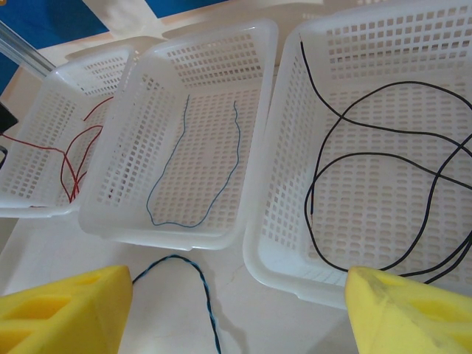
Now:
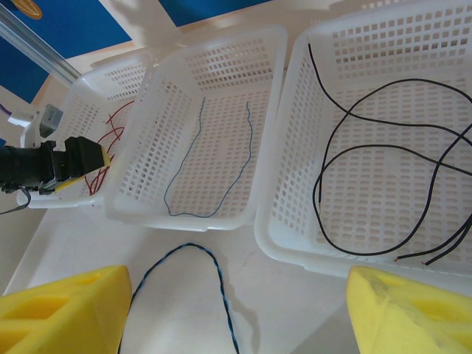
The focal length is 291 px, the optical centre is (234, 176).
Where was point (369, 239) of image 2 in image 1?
[363, 255]
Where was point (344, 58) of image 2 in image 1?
[338, 57]
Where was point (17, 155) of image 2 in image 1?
moved
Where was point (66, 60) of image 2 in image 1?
[38, 51]
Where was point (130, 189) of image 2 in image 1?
[110, 196]
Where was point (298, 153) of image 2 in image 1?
[289, 162]
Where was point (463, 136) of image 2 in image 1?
[463, 146]
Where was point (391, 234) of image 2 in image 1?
[386, 250]
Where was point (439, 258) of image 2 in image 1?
[438, 278]
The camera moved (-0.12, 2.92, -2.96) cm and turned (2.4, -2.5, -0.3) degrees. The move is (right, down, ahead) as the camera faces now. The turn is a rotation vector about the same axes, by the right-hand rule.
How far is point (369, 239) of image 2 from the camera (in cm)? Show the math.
Match in image 1: (363, 255)
Lens distortion: small
With the camera's turn undone = (363, 255) rotated by (-2.4, 2.5, 0.3) degrees = (380, 271)
Parallax in y = 271 - 239 = 32 px
Pixels from centre = 271 - 176 = 95 px
Depth = (focal length * move down - pixels from centre * move ahead) / parallax = (291 * 2.92 - 95 * (-2.96)) / 32 = (849.72 - (-281.2)) / 32 = 1130.92 / 32 = 35.3 cm
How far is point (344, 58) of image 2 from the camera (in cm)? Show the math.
Match in image 1: (338, 57)
Lens distortion: small
With the camera's turn undone = (338, 57) rotated by (-2.4, 2.5, 0.3) degrees = (351, 70)
Parallax in y = 70 - 58 = 12 px
Pixels from centre = 70 - 176 = -106 px
Depth = (focal length * move down - pixels from centre * move ahead) / parallax = (291 * 2.92 - (-106) * (-2.96)) / 12 = (849.72 - 313.76) / 12 = 535.96 / 12 = 44.7 cm
